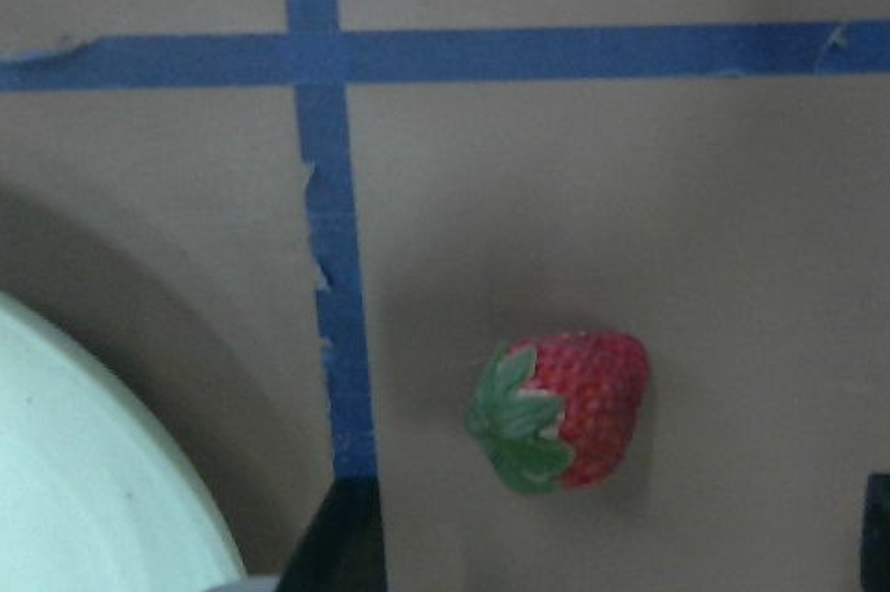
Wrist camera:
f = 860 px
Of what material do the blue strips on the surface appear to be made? Adhesive masking tape
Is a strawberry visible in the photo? Yes, one is visible.
Relative to my fingertips, how far to the side is the plate at pixel (65, 489), in inches? No need to be exact. Write numbers in words. left: five inches
How far away from the viewer does the plate at pixel (65, 489) sit, in inches? No need to be exact. Write numbers in words. seven inches
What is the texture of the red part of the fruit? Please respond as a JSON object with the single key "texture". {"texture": "bumpy"}
